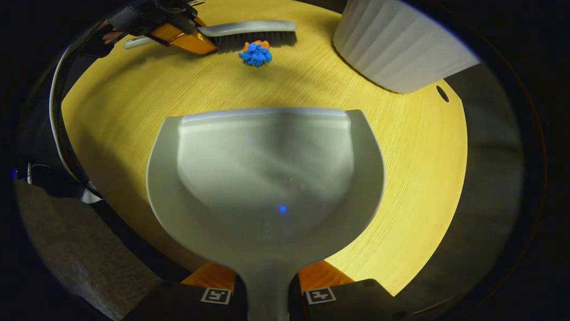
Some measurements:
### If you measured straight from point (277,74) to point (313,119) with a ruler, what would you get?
105 mm

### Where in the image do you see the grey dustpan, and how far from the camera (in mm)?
(266,179), 162 mm

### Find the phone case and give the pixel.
no phone case visible

